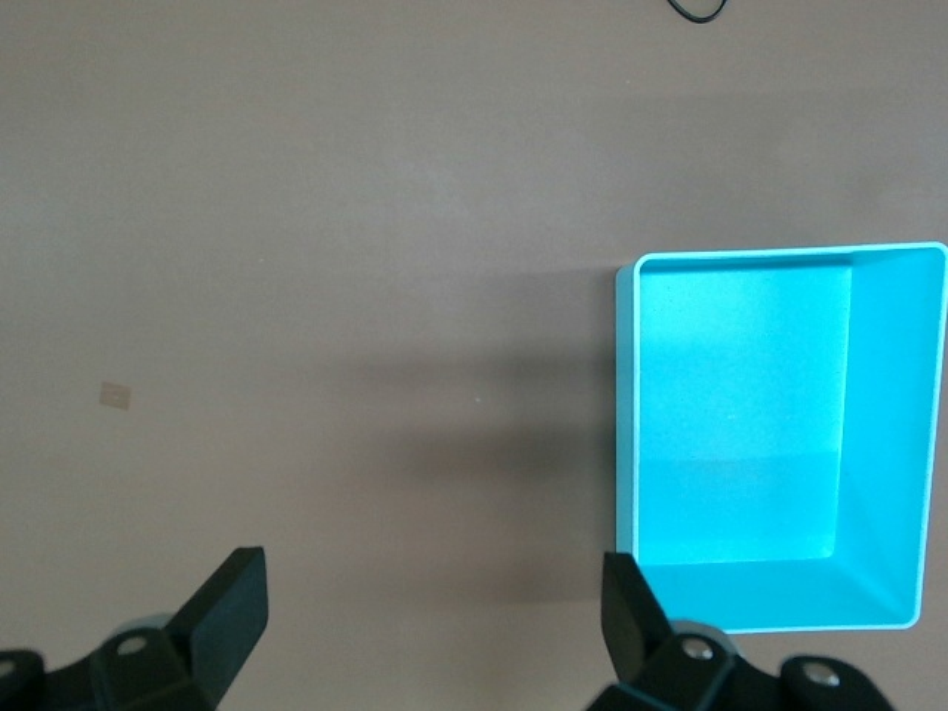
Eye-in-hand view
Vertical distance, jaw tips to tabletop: 0.387 meters
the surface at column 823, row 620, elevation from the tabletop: 0.100 meters
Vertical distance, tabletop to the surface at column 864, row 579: 0.049 meters
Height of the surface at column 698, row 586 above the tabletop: 0.043 meters
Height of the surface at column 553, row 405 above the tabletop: 0.000 meters
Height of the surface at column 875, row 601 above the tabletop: 0.076 meters
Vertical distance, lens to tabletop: 0.539 meters
